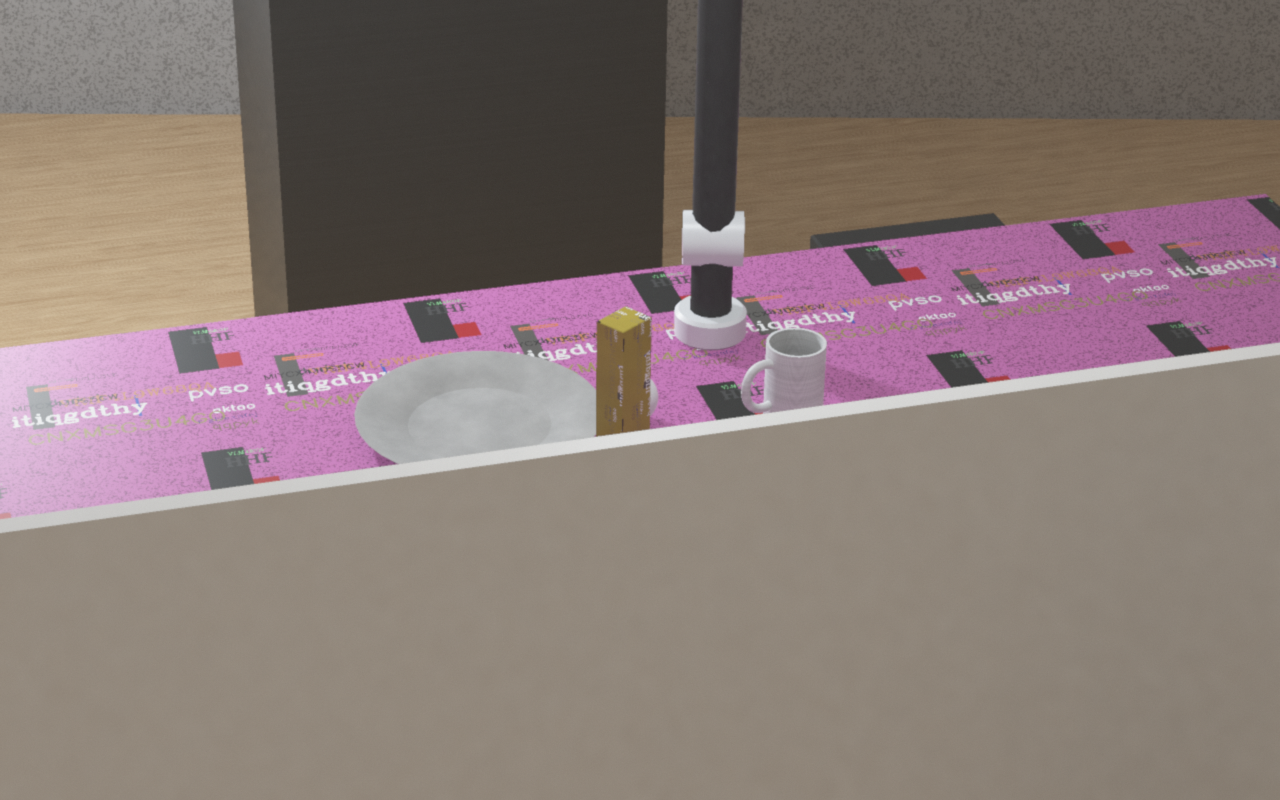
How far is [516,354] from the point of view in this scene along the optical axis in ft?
9.475

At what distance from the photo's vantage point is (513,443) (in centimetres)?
275.2

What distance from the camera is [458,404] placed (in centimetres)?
282.1

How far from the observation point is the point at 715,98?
2800mm

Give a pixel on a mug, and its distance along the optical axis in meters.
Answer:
(789, 372), 2.756 meters

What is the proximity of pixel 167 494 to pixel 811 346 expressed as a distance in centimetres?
70.7

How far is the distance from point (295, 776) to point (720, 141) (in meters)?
0.939

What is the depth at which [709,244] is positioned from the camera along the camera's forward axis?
9.454 feet

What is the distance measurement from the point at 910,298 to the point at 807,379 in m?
0.342

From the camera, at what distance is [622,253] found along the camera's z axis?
4.246 meters

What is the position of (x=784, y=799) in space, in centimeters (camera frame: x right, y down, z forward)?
(13.4, 37.2, 239.8)

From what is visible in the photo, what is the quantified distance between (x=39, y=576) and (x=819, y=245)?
228.5 centimetres

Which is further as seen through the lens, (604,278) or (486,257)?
(486,257)

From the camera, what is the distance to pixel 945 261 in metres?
3.142

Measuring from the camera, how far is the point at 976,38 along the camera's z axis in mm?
5614

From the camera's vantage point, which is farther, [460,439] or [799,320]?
[799,320]

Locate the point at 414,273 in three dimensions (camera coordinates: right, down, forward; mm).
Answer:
(-364, -204, 4155)

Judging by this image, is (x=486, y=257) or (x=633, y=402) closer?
(x=633, y=402)
